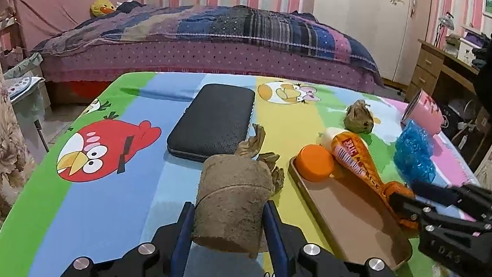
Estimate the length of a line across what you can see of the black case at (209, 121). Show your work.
Actual size ~ 8.0 cm
Edge pixels: (181, 116), (248, 130)
Size in the image = sqrt((248 - 181)**2 + (130 - 116)**2) = 68 px
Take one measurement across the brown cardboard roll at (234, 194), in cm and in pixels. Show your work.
Actual size ~ 5.4 cm
Edge pixels: (223, 250), (242, 156)
Size in the image = sqrt((242 - 223)**2 + (250 - 156)**2) = 96 px
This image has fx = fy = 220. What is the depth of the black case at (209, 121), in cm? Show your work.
Distance from the camera = focal length * actual size / size in the image = 220 * 8.0 / 68 = 25.9 cm
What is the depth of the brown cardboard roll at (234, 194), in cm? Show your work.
Distance from the camera = focal length * actual size / size in the image = 220 * 5.4 / 96 = 12.4 cm
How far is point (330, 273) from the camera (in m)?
0.061
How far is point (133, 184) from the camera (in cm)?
19.8
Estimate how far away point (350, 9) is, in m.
1.738
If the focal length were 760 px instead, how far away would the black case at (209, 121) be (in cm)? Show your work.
Distance from the camera = focal length * actual size / size in the image = 760 * 8.0 / 68 = 89.4 cm
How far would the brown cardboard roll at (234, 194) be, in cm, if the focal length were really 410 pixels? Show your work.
Distance from the camera = focal length * actual size / size in the image = 410 * 5.4 / 96 = 23.1 cm
